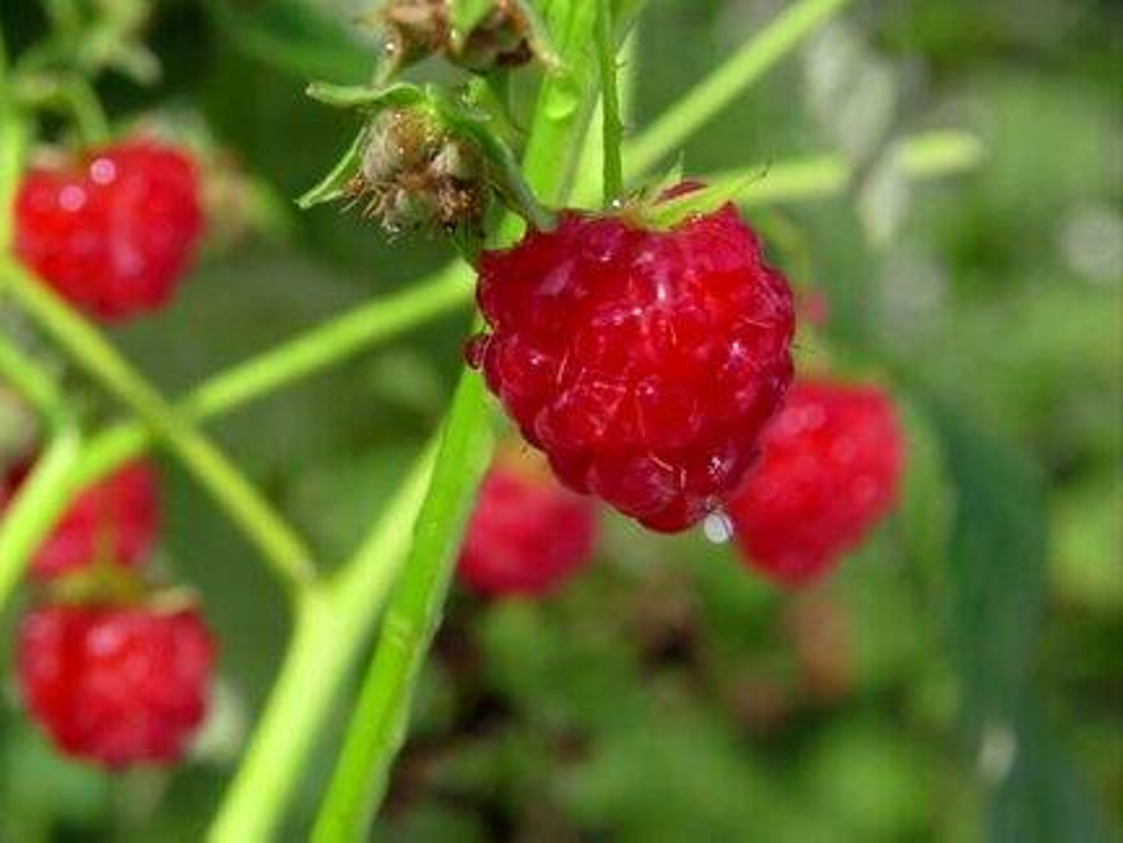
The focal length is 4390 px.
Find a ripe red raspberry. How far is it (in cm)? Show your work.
Position in the image: (638, 357)
Opposite edges: (505, 251), (755, 451)
Span in pixels = √((755 - 505)² + (451 - 251)²) = 320 px
Physical span ≈ 1.8 cm
Distance from the camera = focal length · physical span / span in pixels = 4390 · 1.8 / 320 = 24.7 cm
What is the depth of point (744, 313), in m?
0.25
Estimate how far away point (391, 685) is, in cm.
24.8
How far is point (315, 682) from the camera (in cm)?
33.1
